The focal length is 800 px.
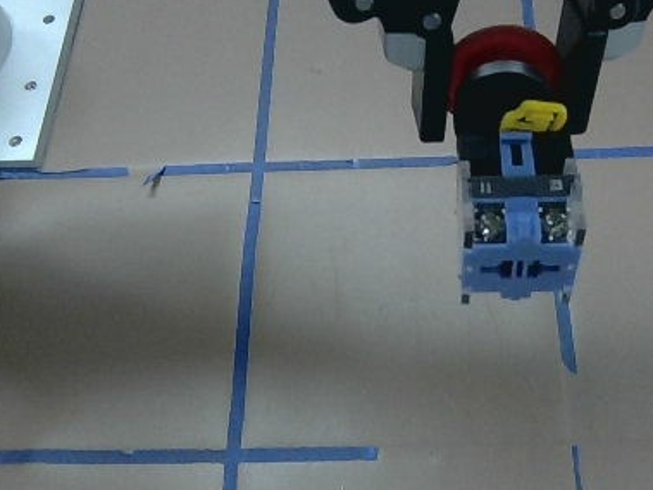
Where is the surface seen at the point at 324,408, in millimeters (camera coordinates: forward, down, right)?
(573, 116, -1)

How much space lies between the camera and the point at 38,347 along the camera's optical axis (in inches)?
24.73

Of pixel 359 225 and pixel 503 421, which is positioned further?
pixel 359 225

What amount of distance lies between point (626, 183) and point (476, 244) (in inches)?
18.53

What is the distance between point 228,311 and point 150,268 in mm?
77

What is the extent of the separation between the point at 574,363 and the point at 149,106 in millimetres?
429

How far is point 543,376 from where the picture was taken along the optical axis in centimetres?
56.1

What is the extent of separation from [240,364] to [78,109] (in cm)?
29.8

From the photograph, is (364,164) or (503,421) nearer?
(503,421)

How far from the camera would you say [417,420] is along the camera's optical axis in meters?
0.559

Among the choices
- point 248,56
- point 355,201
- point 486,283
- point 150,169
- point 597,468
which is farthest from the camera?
point 248,56

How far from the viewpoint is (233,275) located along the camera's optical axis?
636 millimetres

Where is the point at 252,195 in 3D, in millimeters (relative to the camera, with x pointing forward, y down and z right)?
(670, -41, -61)

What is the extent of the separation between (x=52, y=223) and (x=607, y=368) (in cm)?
45.5

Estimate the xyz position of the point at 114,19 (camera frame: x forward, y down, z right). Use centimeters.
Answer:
(78.7, -21.6, -20.2)

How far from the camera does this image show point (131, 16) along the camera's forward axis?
0.787 metres

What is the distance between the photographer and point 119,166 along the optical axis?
2.302 feet

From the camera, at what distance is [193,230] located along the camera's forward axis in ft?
2.167

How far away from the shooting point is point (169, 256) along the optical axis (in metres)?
0.652

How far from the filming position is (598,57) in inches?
9.27

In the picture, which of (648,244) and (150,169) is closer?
(648,244)

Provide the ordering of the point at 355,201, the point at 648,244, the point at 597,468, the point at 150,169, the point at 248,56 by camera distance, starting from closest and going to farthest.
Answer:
1. the point at 597,468
2. the point at 648,244
3. the point at 355,201
4. the point at 150,169
5. the point at 248,56

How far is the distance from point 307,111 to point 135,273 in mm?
201
